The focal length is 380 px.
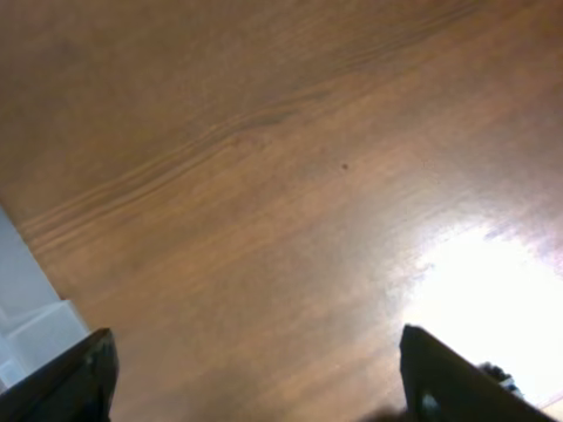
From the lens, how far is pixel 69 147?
1.146ft

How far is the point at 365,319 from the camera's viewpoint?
14.99 inches

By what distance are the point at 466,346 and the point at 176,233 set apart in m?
0.306

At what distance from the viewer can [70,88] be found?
1.141 ft

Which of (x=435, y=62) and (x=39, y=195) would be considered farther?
(x=435, y=62)

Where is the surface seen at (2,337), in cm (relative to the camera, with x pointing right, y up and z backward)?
(-18.5, -8.4, -23.6)

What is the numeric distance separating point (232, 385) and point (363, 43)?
355 millimetres

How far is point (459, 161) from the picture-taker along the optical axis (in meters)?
0.384

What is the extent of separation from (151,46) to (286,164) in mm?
172

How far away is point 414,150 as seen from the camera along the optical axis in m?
0.379

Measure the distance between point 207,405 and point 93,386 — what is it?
0.330 meters

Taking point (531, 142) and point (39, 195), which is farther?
point (531, 142)

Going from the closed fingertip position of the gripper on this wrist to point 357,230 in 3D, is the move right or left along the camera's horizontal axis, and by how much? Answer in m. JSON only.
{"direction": "right", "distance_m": 0.081}

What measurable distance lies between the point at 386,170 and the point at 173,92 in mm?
219

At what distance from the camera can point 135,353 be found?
1.187ft

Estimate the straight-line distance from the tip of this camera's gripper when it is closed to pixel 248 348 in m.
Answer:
0.296

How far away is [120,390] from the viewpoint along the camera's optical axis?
36.2cm

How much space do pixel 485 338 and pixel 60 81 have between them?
0.485 m

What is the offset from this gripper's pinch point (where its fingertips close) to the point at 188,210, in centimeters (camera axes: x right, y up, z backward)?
(-8.2, 3.5, -26.7)

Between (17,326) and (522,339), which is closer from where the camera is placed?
(17,326)

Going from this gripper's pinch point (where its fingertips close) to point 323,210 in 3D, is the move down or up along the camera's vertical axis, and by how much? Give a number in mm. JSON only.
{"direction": "up", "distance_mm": 35}

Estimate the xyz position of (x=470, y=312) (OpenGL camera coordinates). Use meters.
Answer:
(0.185, -0.100, -0.390)

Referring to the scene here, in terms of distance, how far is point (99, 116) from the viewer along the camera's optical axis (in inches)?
13.82

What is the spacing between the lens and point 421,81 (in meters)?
0.378

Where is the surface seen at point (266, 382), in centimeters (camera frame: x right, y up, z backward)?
(-1.5, -16.9, -37.4)
